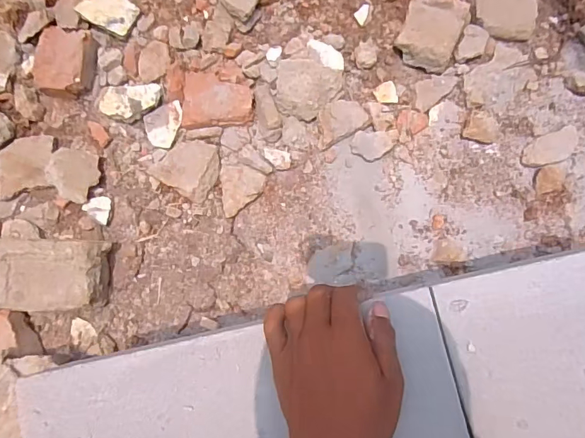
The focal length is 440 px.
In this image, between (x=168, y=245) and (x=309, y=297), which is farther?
(x=168, y=245)

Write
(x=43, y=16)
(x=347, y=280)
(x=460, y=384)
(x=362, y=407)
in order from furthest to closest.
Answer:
(x=43, y=16), (x=347, y=280), (x=460, y=384), (x=362, y=407)

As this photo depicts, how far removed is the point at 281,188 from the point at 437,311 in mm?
310

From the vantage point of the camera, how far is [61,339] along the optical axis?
0.605m

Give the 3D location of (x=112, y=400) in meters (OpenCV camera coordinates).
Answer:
(-0.150, 0.151, 0.357)

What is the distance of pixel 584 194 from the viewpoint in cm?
58.5

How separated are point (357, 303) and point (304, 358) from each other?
0.062 meters

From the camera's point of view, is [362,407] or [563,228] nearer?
[362,407]

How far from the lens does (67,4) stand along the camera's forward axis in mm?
649

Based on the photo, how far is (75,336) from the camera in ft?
1.971

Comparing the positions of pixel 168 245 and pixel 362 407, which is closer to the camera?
pixel 362 407

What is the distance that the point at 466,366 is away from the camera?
1.141ft

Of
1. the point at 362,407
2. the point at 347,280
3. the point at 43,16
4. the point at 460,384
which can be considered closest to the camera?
the point at 362,407

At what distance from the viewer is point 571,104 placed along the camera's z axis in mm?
627

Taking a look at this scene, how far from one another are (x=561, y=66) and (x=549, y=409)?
504 mm

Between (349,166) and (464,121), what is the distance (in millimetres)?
174

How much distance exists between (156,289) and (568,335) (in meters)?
0.476

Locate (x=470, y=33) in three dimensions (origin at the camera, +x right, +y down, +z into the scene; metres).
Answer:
(0.253, -0.264, 0.635)

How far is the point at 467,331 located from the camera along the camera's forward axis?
353 millimetres

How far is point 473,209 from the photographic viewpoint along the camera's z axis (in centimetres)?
58.3

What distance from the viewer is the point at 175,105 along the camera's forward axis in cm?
63.0

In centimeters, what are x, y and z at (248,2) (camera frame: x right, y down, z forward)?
(-6.4, -30.9, 62.2)

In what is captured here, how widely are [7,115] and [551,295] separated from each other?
2.403 ft
